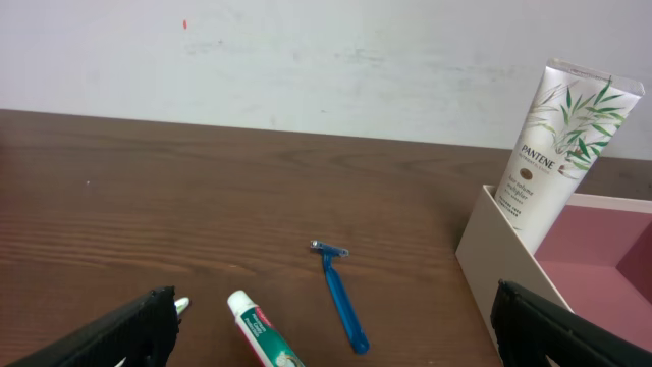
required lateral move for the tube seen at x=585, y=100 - right
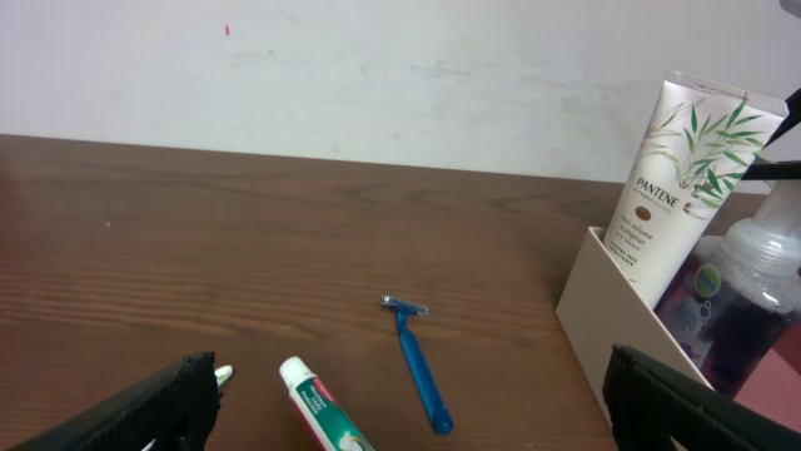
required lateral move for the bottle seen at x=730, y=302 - right
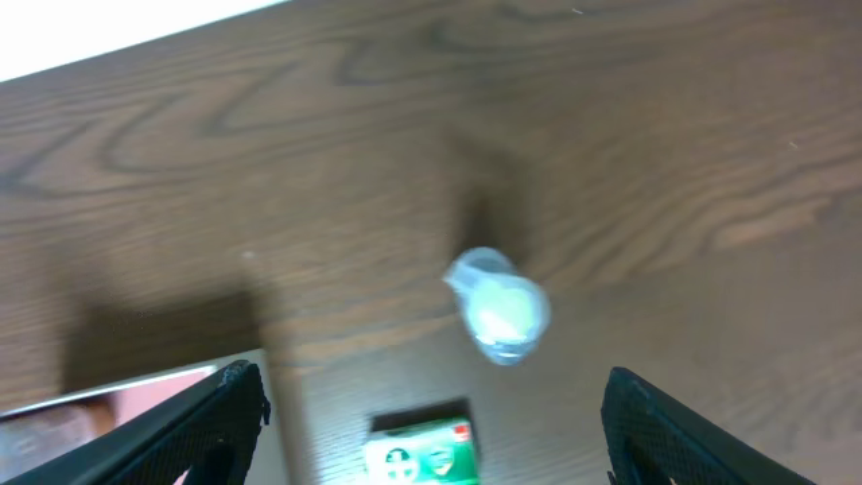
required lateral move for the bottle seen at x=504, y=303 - right
